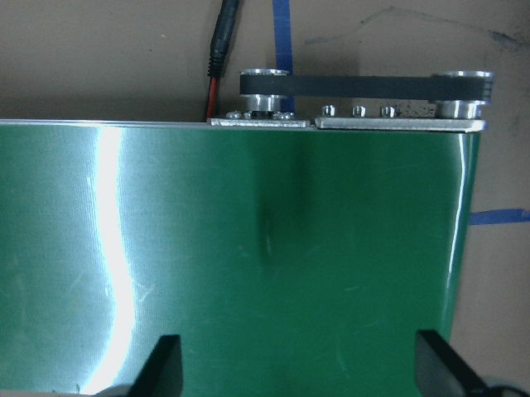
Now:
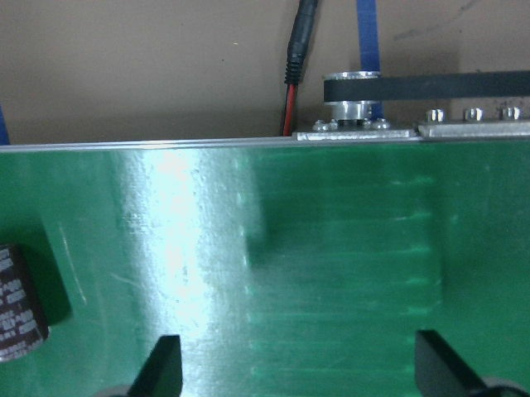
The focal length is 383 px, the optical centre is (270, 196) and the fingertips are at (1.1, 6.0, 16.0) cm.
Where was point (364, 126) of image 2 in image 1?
[273, 118]
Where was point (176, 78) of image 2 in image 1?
[105, 65]
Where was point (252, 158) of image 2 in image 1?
[171, 139]
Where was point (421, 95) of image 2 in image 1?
[321, 93]
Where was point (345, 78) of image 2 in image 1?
[257, 74]
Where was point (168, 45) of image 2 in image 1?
[98, 33]
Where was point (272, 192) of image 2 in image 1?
[188, 171]
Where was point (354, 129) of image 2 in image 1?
[262, 119]
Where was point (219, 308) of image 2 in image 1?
[145, 293]
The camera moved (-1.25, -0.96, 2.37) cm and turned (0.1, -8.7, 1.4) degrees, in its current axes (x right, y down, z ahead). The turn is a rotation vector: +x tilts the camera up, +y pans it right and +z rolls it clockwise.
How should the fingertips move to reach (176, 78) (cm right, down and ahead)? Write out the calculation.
Match in image 1: (105, 65)
Lens distortion: small
With the camera's turn undone = (105, 65) rotated by (-0.1, 8.7, -1.4) degrees = (167, 76)
Disparity in x = 167 - 176 = -9 px, too small to triangulate
Estimated depth ≈ 23.0 cm
Right of the camera = (x - centre x) · depth / focal length = (176 - 270) · 23.0 / 383 = -5.6 cm
Down from the camera = (y - centre y) · depth / focal length = (78 - 196) · 23.0 / 383 = -7.1 cm
From the fingertips = (right, down, depth) - fingertips = (-5.6, -7.1, 23.0) - (1.1, 6.0, 16.0) = (-6.7, -13.1, 7.0) cm
If I closed now, would that point be between the fingertips? no
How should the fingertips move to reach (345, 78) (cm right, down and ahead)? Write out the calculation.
Match in image 1: (257, 74)
Lens distortion: small
With the camera's turn undone = (257, 74) rotated by (-0.1, 8.7, -1.4) degrees = (312, 74)
Disparity in x = 312 - 345 = -33 px
Pixels from centre = 312 - 270 = 42 px
Depth = (focal length · move right - pixels from centre · move ahead) / disparity = (383 · (-1.25) - 42 · 2.37) / (-33) = (-478.75 - 99.54) / (-33) = -578.29 / (-33) = 17.5 cm
Right of the camera = (x - centre x) · depth / focal length = (345 - 270) · 17.5 / 383 = 3.4 cm
Down from the camera = (y - centre y) · depth / focal length = (78 - 196) · 17.5 / 383 = -5.4 cm
From the fingertips = (right, down, depth) - fingertips = (3.4, -5.4, 17.5) - (1.1, 6.0, 16.0) = (2.3, -11.4, 1.5) cm
If I closed now, would that point be between the fingertips? no
